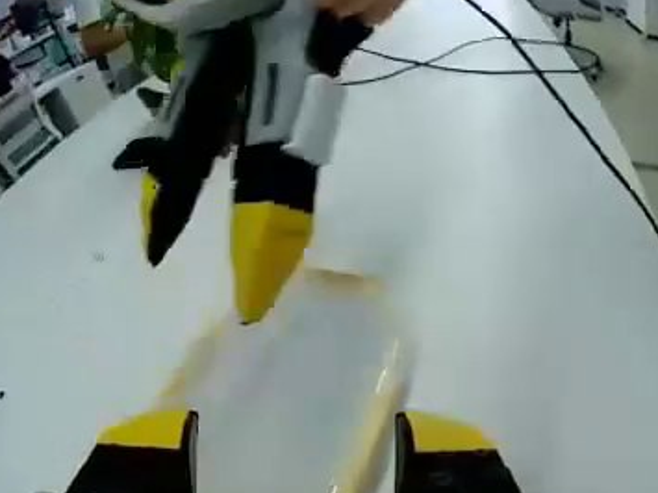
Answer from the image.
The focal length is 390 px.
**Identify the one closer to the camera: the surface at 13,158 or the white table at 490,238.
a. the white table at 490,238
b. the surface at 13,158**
a. the white table at 490,238

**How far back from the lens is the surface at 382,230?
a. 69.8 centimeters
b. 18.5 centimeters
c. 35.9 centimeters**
c. 35.9 centimeters

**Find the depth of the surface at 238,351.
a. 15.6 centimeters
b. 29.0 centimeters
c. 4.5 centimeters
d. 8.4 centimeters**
b. 29.0 centimeters

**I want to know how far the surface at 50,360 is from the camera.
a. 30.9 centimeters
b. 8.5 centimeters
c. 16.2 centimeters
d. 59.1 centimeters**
a. 30.9 centimeters

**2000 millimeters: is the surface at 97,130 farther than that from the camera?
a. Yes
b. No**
b. No

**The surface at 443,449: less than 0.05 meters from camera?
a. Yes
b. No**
b. No

